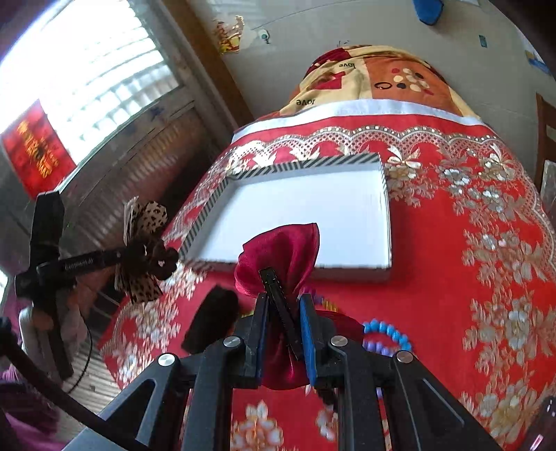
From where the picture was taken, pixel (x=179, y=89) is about 550 millimetres away.
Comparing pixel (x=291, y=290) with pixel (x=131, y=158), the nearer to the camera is pixel (x=291, y=290).
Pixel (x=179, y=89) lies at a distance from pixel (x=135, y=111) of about 199 millimetres.
